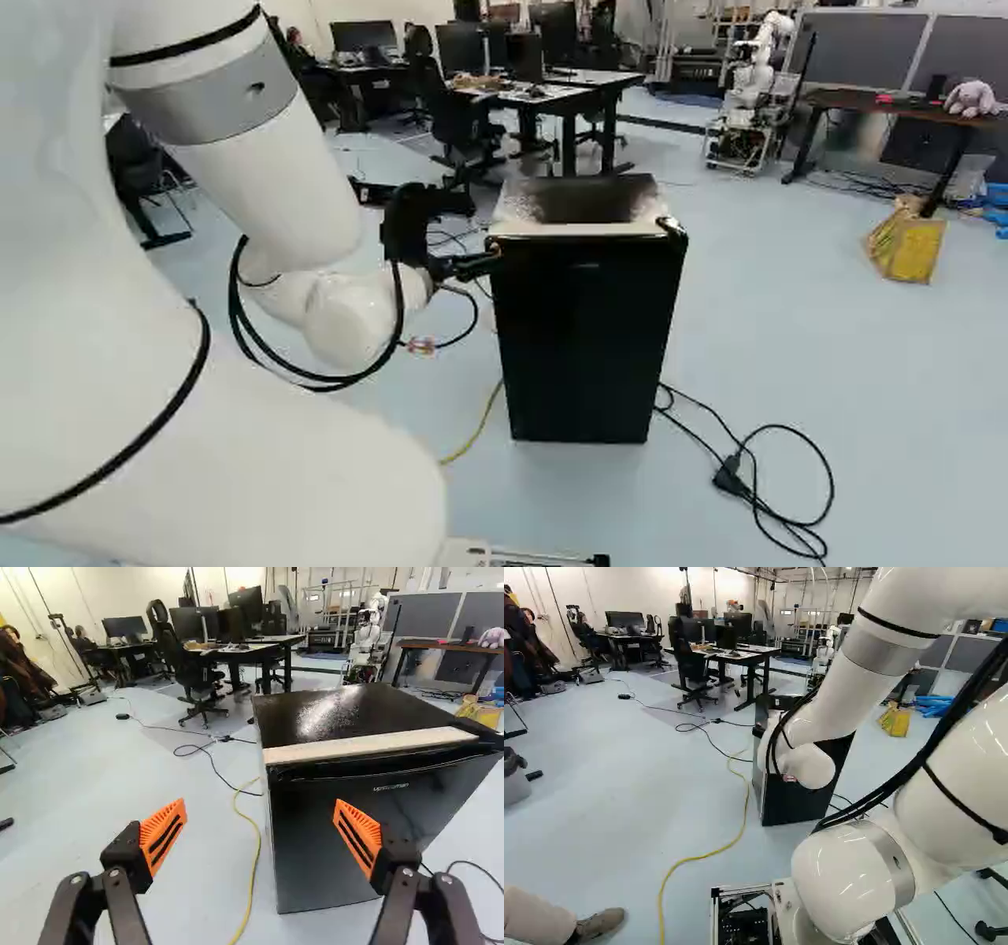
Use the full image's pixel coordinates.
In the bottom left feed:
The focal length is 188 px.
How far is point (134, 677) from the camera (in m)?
4.791
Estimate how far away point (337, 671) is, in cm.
407.7
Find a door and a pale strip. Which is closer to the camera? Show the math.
Door: pixel (331, 835), depth ≈ 45.2 cm
Pale strip: pixel (369, 744), depth ≈ 36.8 cm
Depths: 36.8 < 45.2
Closer: pale strip
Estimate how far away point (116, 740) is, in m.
2.228
